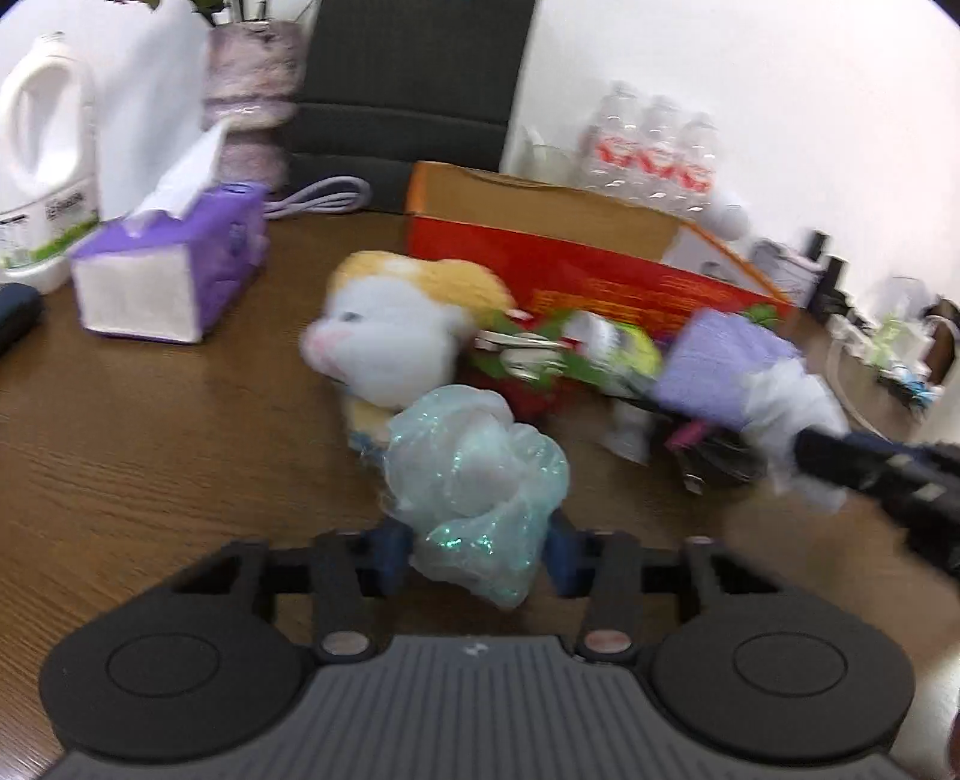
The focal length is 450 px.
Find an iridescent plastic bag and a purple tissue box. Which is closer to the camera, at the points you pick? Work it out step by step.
Iridescent plastic bag: pixel (478, 483), depth ~ 11.6 cm
Purple tissue box: pixel (165, 282), depth ~ 20.0 cm
Comparison: 11.6 < 20.0
Answer: iridescent plastic bag
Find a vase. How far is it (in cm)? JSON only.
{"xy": [255, 66], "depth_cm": 36.2}
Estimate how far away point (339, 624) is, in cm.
6.4
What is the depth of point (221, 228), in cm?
22.6
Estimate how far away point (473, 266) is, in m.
0.245
